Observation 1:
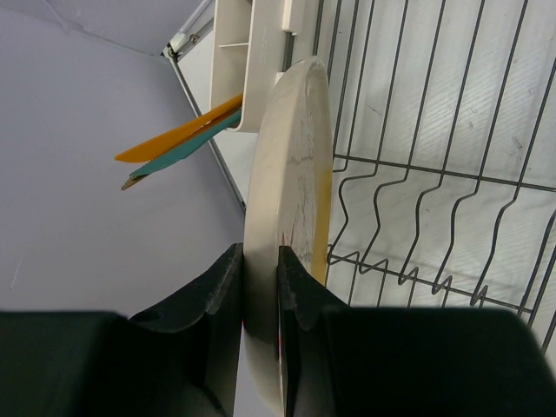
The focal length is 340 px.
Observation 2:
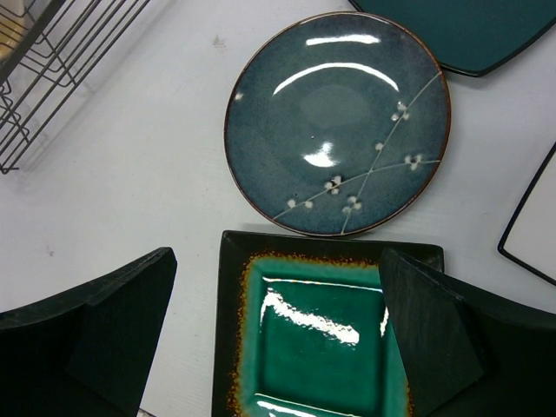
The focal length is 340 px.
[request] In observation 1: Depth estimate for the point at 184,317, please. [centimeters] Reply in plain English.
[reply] The point at 184,317 is at a depth of 7.2 centimeters.
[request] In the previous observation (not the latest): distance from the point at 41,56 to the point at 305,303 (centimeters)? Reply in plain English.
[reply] Between the point at 41,56 and the point at 305,303, the distance is 37.5 centimeters.
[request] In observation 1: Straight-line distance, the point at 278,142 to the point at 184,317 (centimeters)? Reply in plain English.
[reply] A string stretched from the point at 278,142 to the point at 184,317 would measure 7.4 centimeters.
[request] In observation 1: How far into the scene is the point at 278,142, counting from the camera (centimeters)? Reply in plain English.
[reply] The point at 278,142 sits 12.4 centimeters from the camera.
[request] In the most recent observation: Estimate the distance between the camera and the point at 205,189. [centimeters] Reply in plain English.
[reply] The point at 205,189 is at a depth of 38.6 centimeters.
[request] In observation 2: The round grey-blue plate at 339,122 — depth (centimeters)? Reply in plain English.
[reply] From the lens, the round grey-blue plate at 339,122 is about 33.0 centimeters away.
